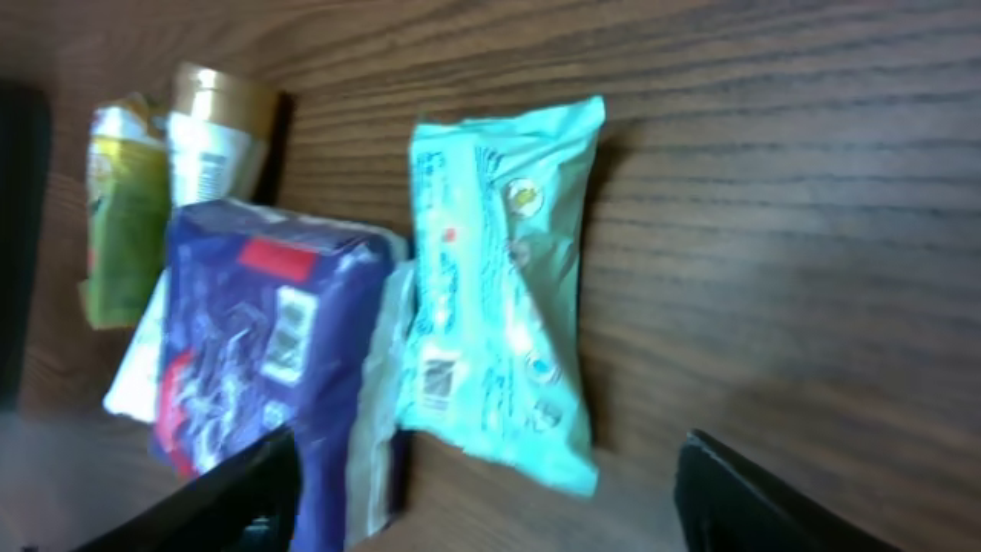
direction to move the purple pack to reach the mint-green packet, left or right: right
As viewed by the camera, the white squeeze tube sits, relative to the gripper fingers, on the left.
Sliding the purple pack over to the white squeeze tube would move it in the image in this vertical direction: up.
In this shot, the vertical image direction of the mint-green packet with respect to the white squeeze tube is down.
